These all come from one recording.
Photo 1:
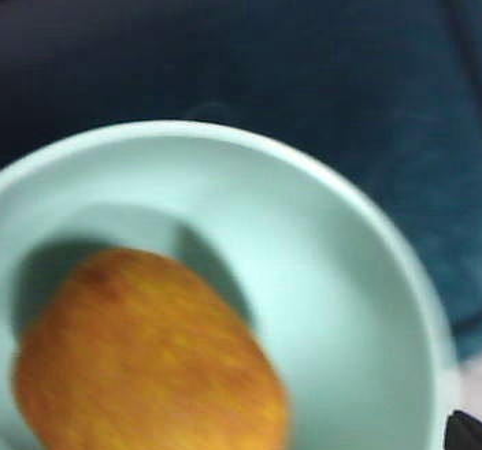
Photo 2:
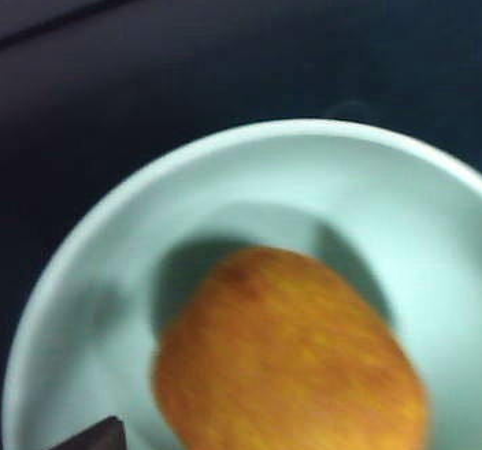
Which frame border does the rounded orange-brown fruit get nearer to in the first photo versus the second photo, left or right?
Left

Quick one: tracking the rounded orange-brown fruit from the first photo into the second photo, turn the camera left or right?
Right

